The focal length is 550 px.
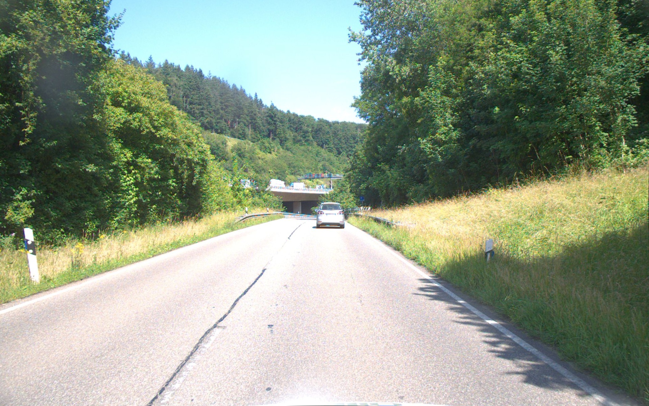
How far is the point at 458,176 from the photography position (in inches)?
1366

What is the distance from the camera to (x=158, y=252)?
16.5m

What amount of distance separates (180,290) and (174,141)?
15606mm

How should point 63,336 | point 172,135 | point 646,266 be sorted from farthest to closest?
1. point 172,135
2. point 646,266
3. point 63,336

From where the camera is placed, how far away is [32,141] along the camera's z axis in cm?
1351

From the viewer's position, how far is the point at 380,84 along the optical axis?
5140 centimetres

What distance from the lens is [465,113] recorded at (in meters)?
37.8

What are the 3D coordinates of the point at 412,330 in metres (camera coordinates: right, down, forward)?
(1.01, 1.51, 6.66)

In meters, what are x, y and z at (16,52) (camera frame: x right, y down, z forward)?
(-6.18, -2.75, 10.76)

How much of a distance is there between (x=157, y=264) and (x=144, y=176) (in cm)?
804

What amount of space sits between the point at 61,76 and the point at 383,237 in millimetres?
12593

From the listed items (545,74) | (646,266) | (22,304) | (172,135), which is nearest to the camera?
(22,304)

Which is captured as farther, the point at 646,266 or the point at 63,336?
the point at 646,266

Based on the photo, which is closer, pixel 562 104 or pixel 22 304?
pixel 22 304

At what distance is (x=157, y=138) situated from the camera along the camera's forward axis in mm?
22331

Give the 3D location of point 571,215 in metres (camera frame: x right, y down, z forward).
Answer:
(6.25, 0.39, 14.13)

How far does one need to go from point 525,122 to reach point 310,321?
22233 millimetres

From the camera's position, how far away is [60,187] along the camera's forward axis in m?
15.6

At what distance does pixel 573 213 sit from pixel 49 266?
1280cm

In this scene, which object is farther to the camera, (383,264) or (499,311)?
(383,264)

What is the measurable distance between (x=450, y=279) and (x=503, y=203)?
36.1 feet

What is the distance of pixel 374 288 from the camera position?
9905 millimetres

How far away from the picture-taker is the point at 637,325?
5.46 meters
